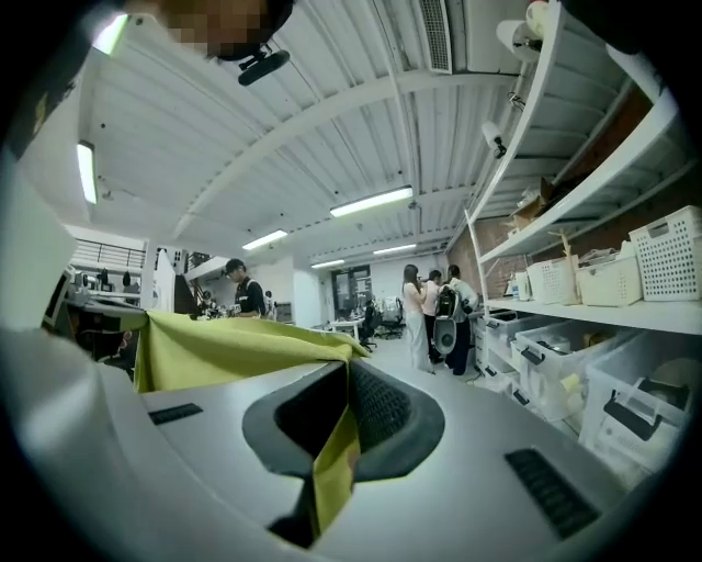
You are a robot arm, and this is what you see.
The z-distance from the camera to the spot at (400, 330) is 5.11 meters.
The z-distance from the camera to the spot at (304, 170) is 1.96 meters.
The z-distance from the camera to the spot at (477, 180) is 2.19 meters.
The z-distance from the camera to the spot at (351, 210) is 2.39 meters.
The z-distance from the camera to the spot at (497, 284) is 2.15 meters.
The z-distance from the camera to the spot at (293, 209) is 2.83 meters.
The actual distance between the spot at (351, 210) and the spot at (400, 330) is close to 4.19 meters.
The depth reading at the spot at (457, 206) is 3.09 meters.
